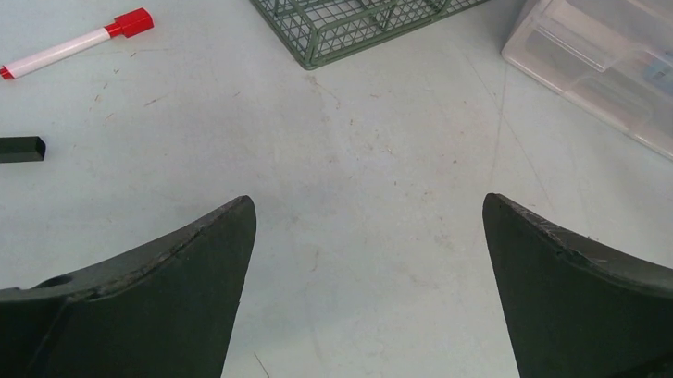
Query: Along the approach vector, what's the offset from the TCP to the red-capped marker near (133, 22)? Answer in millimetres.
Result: 194 millimetres.
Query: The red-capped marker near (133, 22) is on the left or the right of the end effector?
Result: Left.
